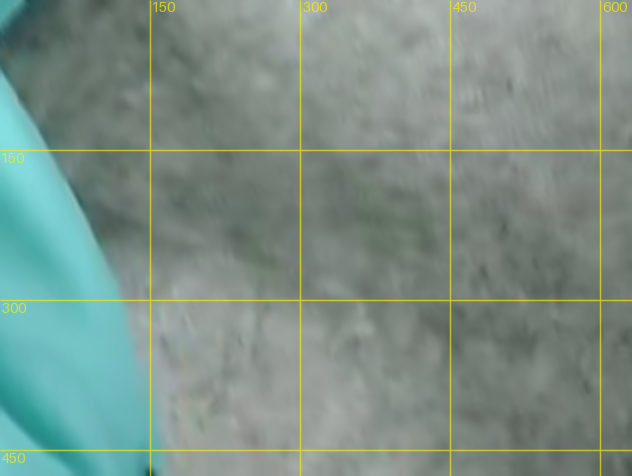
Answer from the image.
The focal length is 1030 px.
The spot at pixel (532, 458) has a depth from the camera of 0.23 m.
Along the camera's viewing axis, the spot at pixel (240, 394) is 0.21 m out.
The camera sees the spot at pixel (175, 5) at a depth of 0.20 m.
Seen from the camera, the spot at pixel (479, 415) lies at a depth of 0.23 m.
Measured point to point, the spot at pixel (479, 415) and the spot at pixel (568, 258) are 0.04 m apart.
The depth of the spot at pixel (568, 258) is 0.23 m.
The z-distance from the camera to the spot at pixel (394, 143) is 0.21 m.
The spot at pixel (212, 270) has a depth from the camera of 0.21 m.
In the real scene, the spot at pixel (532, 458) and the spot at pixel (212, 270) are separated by 0.08 m, point to point.
